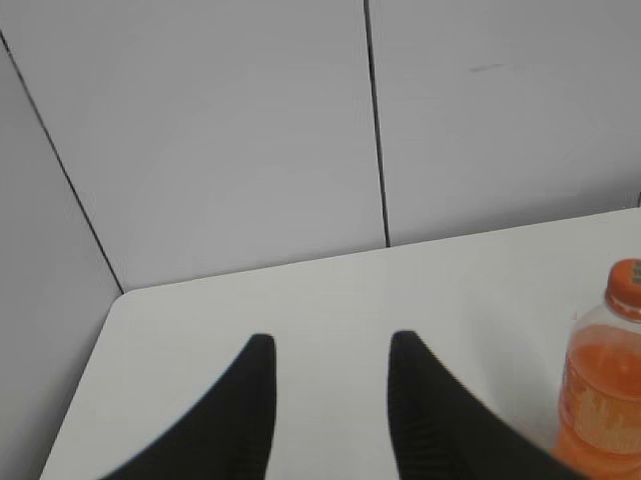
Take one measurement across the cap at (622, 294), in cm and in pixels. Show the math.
Physical size ≈ 3.3 cm
Opposite edges: (622, 260), (622, 317)
Size in the image = 317 − 260 = 57 px
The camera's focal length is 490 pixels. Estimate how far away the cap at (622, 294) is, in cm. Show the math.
Depth = focal length × physical size ÷ size in the image = 490 × 3.3 ÷ 57 = 28.4 cm
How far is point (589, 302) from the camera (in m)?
0.569
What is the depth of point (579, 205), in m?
0.721
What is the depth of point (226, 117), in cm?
60.5
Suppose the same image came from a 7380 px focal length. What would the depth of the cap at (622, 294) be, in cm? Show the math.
Depth = focal length × physical size ÷ size in the image = 7380 × 3.3 ÷ 57 = 427.3 cm
